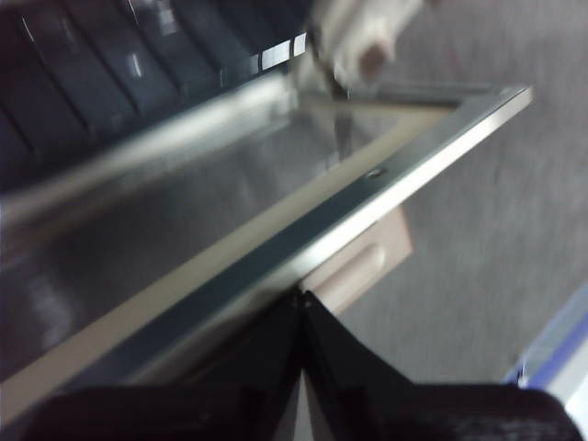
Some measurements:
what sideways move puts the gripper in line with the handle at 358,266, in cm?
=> 2.0 to the right
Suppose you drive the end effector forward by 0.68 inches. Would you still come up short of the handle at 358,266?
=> Yes
